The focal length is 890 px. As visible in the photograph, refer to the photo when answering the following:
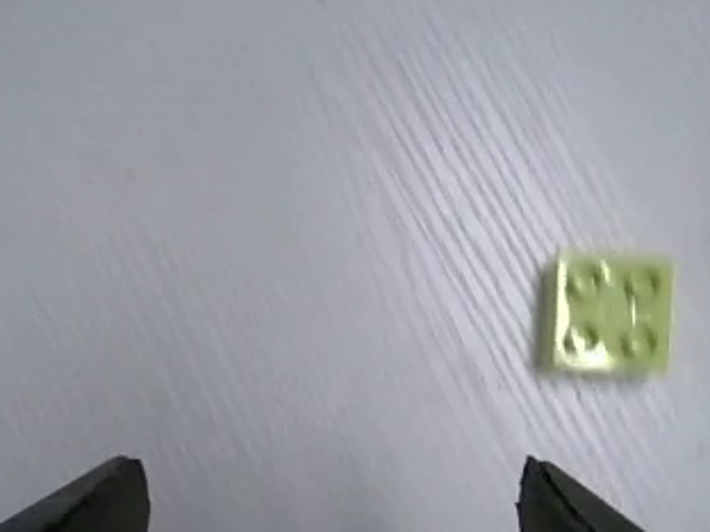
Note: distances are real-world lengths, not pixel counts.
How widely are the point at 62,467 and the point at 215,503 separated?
46 mm

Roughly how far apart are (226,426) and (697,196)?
152 millimetres

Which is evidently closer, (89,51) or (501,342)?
(501,342)

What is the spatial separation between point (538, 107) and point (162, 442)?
14.7 centimetres

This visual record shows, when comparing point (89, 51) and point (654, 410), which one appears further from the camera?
point (89, 51)

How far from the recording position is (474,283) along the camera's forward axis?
0.26 metres

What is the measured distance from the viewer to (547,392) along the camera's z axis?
0.832 feet

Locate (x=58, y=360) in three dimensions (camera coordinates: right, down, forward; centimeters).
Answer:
(-8.7, 2.8, 26.1)

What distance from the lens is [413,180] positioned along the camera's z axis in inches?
10.46

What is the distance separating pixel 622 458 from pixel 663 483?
14 millimetres

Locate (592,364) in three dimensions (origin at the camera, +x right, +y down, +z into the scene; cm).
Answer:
(6.4, 2.7, 23.8)

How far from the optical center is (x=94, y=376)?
0.26 meters

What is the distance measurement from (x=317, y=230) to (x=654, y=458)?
0.385 ft

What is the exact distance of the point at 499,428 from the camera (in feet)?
0.83

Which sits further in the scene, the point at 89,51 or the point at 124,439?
the point at 89,51

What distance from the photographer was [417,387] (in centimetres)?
25.5

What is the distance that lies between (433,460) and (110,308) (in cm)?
10.4

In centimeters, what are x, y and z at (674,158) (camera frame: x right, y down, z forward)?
(9.3, -3.1, 26.4)

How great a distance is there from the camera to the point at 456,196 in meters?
0.26

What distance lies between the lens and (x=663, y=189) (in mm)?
262

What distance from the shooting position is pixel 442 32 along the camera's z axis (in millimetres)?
273
